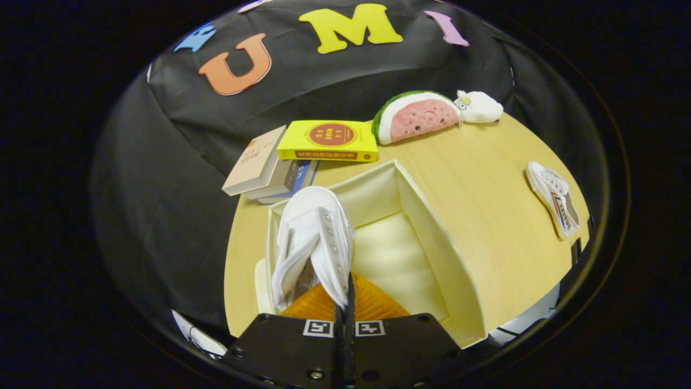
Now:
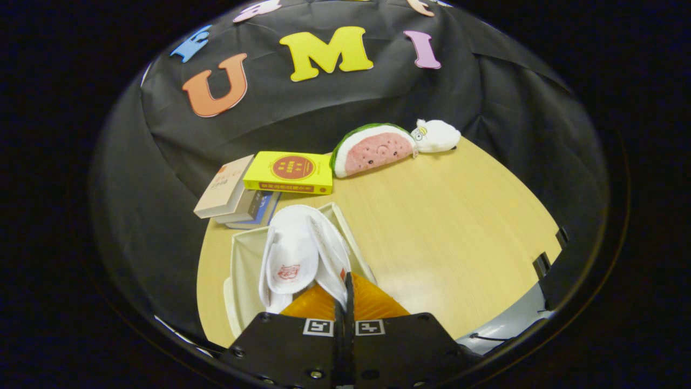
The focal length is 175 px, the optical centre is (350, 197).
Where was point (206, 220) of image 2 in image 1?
[236, 197]
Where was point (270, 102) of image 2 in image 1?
[299, 74]
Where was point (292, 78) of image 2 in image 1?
[320, 50]
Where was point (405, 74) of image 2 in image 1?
[436, 48]
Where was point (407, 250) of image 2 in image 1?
[463, 223]
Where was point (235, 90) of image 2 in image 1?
[258, 66]
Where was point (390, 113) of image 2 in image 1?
[426, 85]
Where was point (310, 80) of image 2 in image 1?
[339, 52]
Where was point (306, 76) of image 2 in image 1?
[334, 49]
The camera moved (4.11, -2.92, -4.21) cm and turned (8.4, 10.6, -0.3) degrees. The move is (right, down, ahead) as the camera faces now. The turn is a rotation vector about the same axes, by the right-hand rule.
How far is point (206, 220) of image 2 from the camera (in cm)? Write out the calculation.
Match in image 1: (236, 197)
Lens distortion: too large to triangulate
Depth ≈ 70.6 cm
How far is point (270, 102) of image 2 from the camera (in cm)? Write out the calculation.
Match in image 1: (299, 74)
Lens distortion: too large to triangulate
Depth ≈ 55.4 cm
